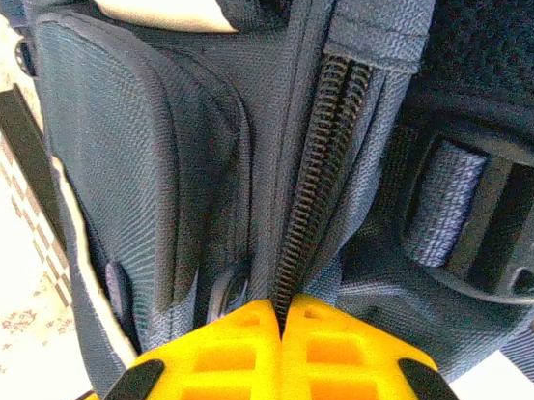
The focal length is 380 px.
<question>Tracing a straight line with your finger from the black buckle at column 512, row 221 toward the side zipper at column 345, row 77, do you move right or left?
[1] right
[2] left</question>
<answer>2</answer>
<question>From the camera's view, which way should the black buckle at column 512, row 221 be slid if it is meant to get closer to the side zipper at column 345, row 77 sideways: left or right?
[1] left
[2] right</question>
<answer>1</answer>
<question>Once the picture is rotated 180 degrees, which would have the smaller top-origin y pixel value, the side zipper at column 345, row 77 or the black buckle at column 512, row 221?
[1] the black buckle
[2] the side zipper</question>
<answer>1</answer>
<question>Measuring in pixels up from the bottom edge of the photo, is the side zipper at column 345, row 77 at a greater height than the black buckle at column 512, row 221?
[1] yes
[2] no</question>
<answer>1</answer>
